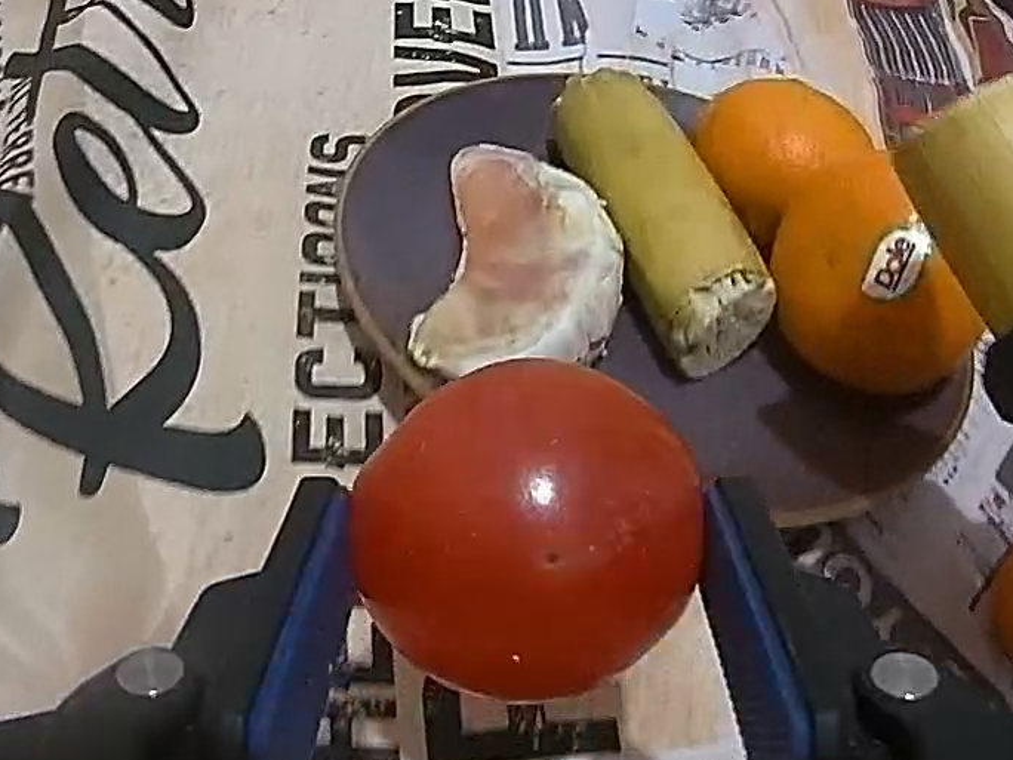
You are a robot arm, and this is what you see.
estimated width of the tomato at x=526, y=526:
4.6 cm
distance the tomato at x=526, y=526 to the dark round plate at x=822, y=446:
15.1 cm
the tomato at x=526, y=526 distance from viewpoint:
10.3 cm
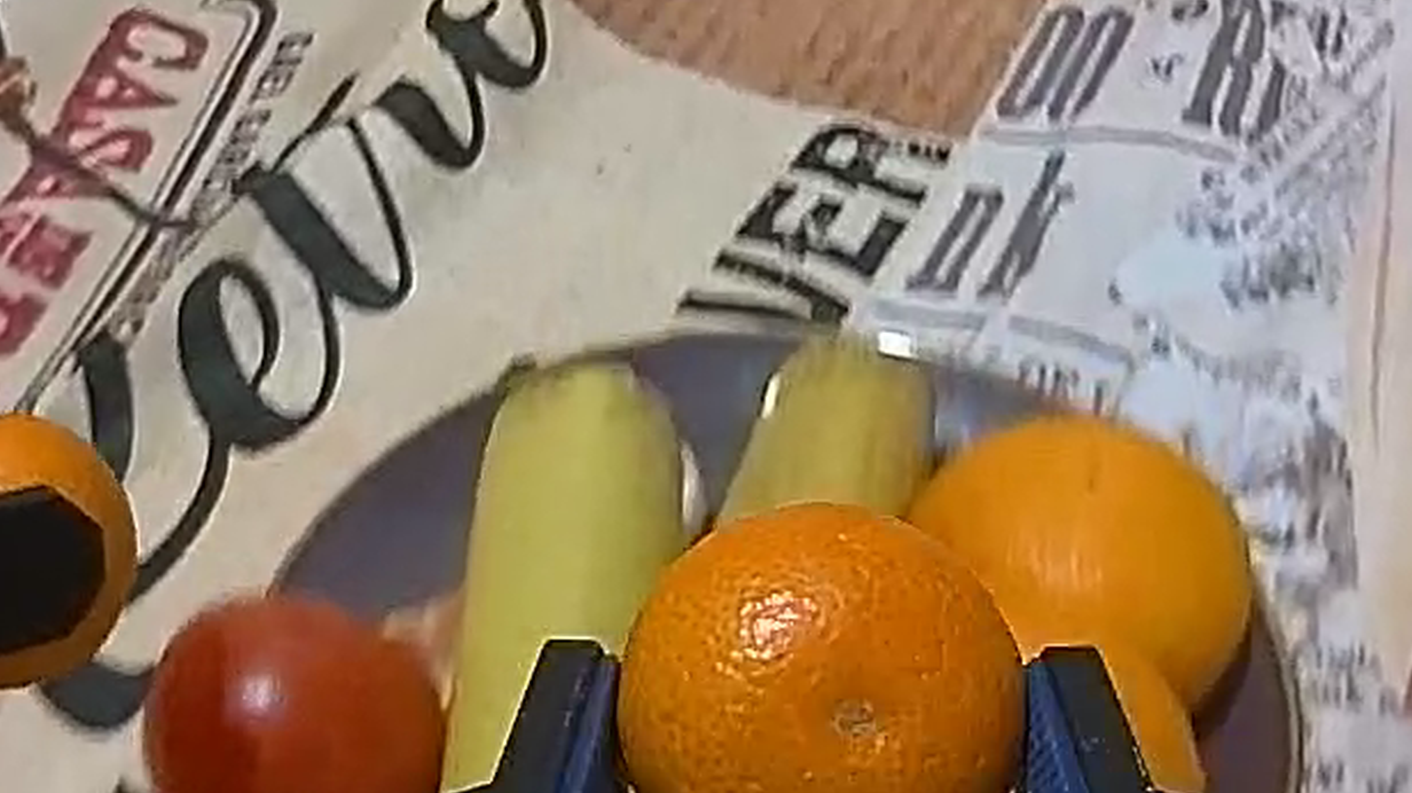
distance the small orange at x=817, y=674 to the large orange at x=1096, y=521:
14.0 cm
the large orange at x=1096, y=521 distance from viewpoint:
23.6 cm
